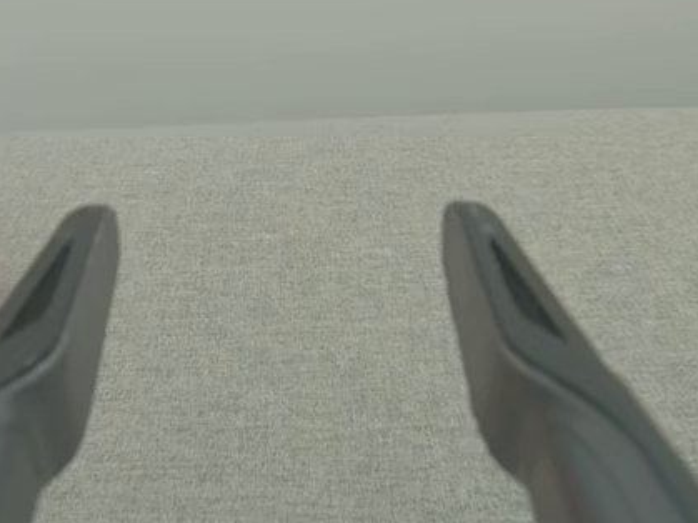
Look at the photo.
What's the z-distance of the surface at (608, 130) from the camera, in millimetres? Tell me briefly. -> The surface at (608, 130) sits 457mm from the camera.
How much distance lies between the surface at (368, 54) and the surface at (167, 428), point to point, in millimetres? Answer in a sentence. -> The distance from the surface at (368, 54) to the surface at (167, 428) is 462mm.
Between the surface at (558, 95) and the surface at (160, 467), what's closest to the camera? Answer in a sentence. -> Weighing the surface at (558, 95) against the surface at (160, 467) for camera distance, the nearer is the surface at (160, 467).
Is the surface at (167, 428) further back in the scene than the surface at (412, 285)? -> no
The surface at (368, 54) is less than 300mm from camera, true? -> no
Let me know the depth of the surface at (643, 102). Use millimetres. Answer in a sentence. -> In this image, the depth of the surface at (643, 102) is roughly 698mm.
